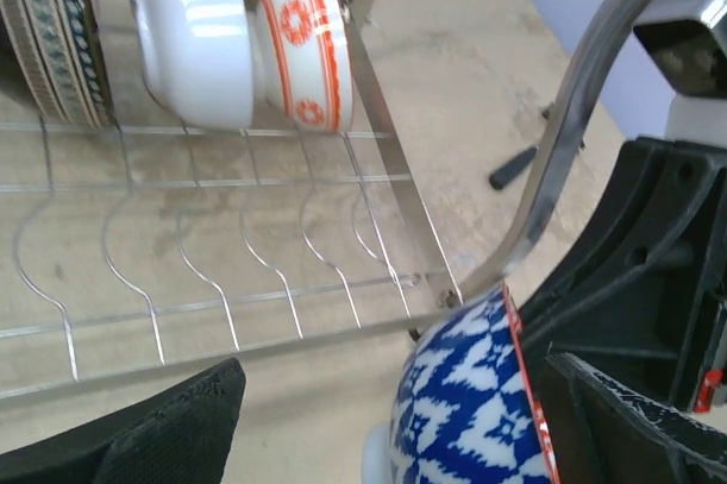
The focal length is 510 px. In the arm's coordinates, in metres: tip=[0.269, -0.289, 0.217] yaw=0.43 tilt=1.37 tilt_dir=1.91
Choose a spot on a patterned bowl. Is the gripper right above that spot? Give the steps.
Patterned bowl: pixel (22, 31)
Going straight down, the gripper lands at: (268, 473)
Offset right in the image ≈ -0.161 m
Offset up in the image ≈ 0.164 m
Image right, in the arm's axes = (cos(yaw), sin(yaw)) = (cos(0.43), sin(0.43)) = (0.909, 0.417)
Image up, in the arm's axes = (-sin(yaw), cos(yaw)) = (-0.417, 0.909)
Move = offset right * image right + offset up * image up = -0.161 * (0.909, 0.417) + 0.164 * (-0.417, 0.909) = (-0.215, 0.082) m
Goal = tip + move = (0.269, -0.289) + (-0.215, 0.082) = (0.054, -0.207) m
Length of the move = sqrt((-0.215)^2 + 0.082^2) = 0.230 m
Lined up (within 0.02 m)? 0.230 >= 0.02, so no
